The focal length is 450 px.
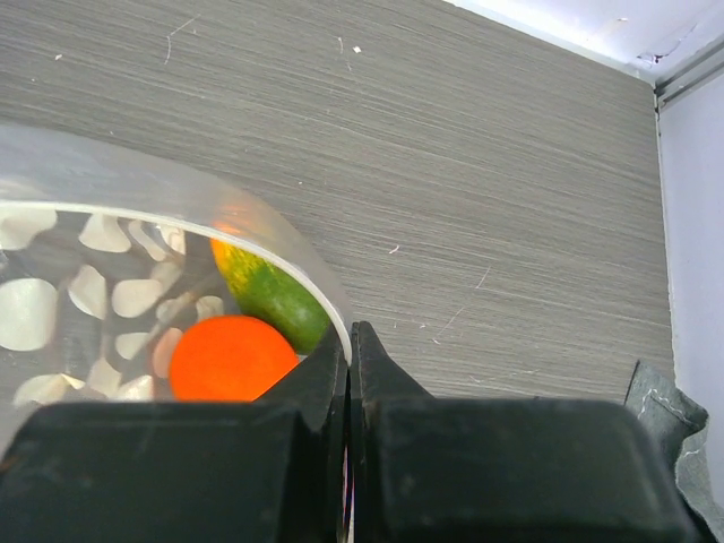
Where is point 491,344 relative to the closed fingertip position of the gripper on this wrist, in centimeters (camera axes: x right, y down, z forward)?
(12.7, 4.4, 25.8)

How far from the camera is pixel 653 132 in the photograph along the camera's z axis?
549 mm

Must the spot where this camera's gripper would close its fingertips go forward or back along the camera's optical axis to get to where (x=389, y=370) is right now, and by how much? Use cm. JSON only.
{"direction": "back", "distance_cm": 5.0}

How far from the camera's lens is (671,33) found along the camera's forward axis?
0.540 m

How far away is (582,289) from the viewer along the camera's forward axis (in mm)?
455

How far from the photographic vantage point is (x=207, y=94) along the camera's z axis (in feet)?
1.262

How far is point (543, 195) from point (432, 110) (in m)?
0.148

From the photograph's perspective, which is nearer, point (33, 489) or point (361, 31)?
point (33, 489)

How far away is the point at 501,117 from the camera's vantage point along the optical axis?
1.574 feet

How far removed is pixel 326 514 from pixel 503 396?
0.366 meters

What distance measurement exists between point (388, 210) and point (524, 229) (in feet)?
0.486

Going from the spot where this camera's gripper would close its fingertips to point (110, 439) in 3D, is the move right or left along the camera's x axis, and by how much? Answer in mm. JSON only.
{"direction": "left", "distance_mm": 16}

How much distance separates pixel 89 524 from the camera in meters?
0.029

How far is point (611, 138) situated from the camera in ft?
1.720

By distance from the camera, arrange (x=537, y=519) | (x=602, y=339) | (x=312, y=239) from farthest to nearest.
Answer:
(x=602, y=339) > (x=312, y=239) > (x=537, y=519)

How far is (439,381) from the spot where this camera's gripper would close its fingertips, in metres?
0.256

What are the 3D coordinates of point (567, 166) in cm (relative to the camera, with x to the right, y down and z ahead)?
(23.5, -12.2, 49.1)

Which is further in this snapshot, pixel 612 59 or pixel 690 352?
pixel 612 59

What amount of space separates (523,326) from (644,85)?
39.1 centimetres

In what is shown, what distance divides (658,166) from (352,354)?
0.585 m

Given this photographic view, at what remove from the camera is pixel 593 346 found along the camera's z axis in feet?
1.449

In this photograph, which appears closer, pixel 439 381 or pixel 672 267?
pixel 439 381

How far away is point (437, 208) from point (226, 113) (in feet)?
0.687

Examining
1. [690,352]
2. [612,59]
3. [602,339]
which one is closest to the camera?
[602,339]

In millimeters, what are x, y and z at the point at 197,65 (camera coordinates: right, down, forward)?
(-140, -186, 389)

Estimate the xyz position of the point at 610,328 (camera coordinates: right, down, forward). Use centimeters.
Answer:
(26.2, 5.3, 45.4)

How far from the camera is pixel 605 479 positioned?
31 millimetres
